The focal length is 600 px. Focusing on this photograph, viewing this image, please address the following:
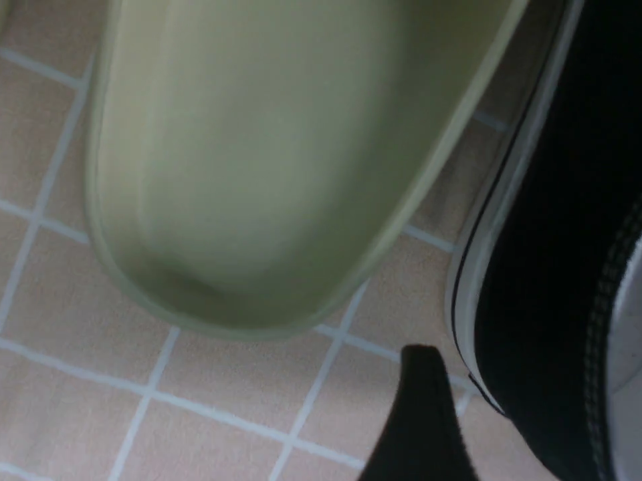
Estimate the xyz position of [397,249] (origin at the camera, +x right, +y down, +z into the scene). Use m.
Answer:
(0.025, 0.003, 0.198)

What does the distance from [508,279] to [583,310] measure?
0.026m

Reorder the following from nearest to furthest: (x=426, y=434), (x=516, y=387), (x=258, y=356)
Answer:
(x=426, y=434) < (x=516, y=387) < (x=258, y=356)

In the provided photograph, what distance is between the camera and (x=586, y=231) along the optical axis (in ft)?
0.450

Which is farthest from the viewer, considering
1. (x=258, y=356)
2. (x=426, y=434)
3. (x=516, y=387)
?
(x=258, y=356)

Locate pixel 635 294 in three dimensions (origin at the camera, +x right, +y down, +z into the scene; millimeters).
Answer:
(107, 18, 207)

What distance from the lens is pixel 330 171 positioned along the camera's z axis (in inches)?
6.83

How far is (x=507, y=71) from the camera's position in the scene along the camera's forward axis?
0.190 meters

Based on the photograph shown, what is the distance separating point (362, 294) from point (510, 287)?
57mm

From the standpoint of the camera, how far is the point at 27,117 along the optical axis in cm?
18.0

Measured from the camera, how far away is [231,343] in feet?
0.651

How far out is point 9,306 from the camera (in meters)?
0.190

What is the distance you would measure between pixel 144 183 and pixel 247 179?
0.093 feet

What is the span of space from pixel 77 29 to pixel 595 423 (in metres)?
0.170

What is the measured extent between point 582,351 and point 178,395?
128 mm

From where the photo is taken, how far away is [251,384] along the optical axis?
0.663ft

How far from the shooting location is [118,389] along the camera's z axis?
0.198 meters

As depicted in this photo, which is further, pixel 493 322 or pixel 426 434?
pixel 493 322

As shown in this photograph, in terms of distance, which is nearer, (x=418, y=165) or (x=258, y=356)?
(x=418, y=165)

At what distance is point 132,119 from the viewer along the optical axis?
0.519 feet

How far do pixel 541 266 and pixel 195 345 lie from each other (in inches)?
4.35

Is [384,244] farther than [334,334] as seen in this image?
No

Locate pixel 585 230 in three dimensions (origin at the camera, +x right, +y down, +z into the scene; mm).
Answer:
(60, -2, 138)
